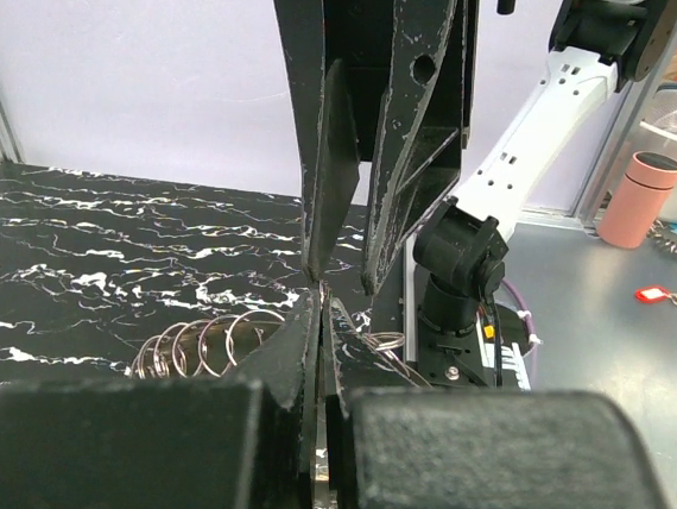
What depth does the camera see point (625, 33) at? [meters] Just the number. 0.424
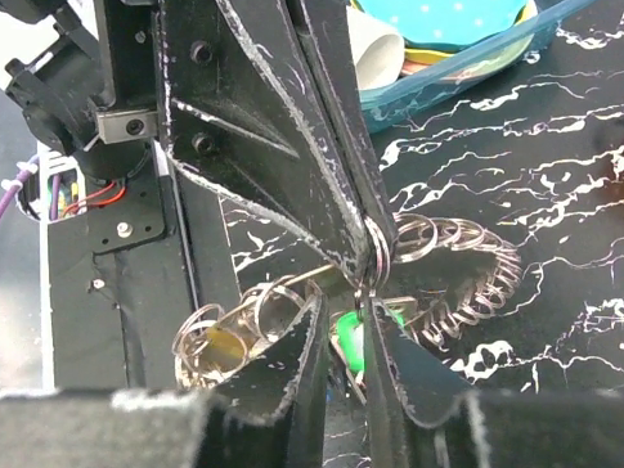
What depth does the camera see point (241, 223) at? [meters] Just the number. 0.480
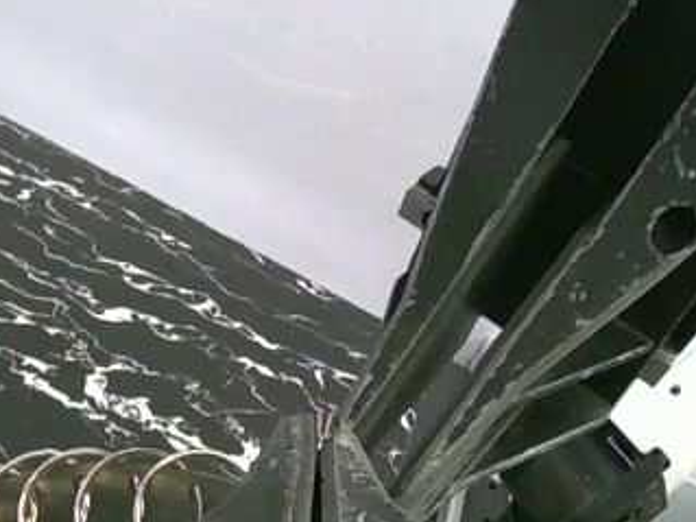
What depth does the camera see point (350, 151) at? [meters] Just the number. 0.770
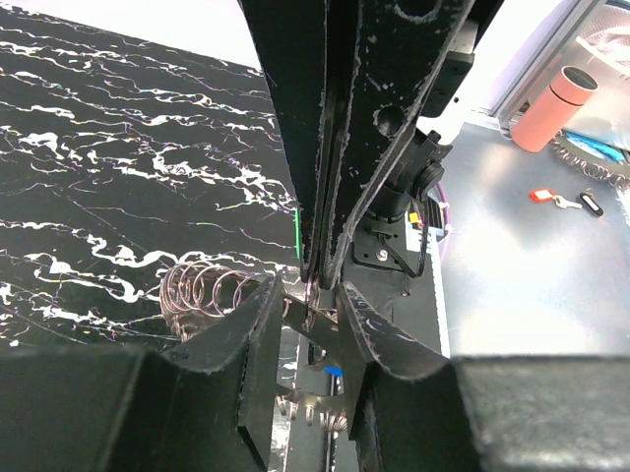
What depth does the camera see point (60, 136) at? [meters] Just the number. 0.476
